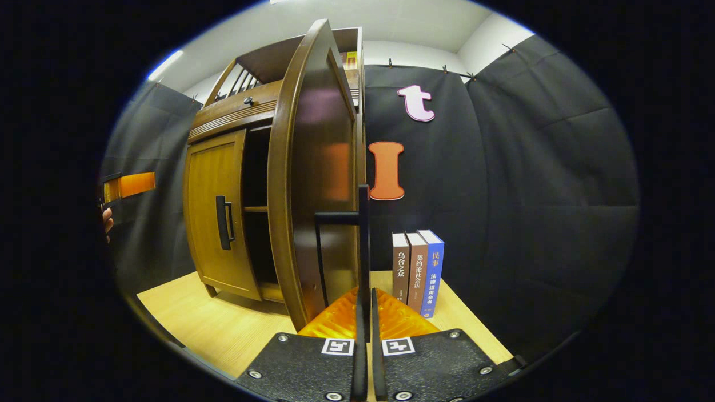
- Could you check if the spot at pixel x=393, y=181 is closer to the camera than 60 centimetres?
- nope
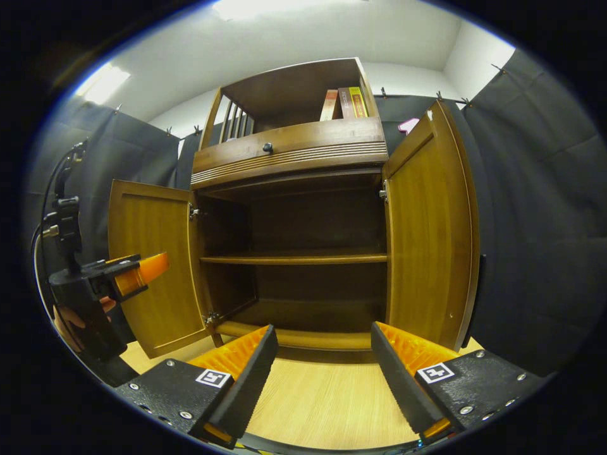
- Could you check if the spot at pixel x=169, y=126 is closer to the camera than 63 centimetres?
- nope
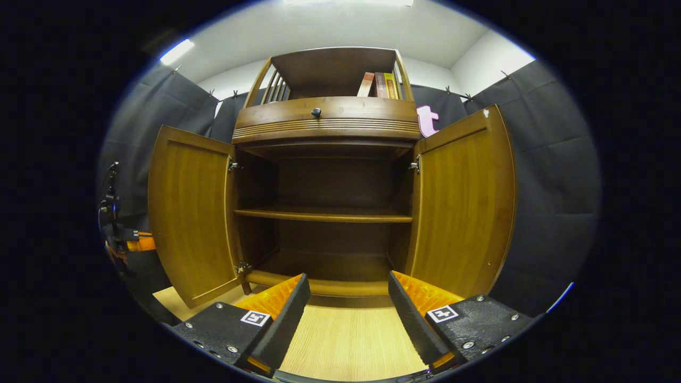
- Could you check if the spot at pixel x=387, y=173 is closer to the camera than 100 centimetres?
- yep
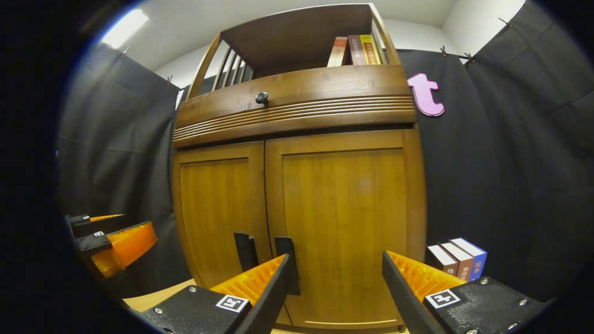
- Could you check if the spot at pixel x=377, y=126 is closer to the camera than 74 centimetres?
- yep
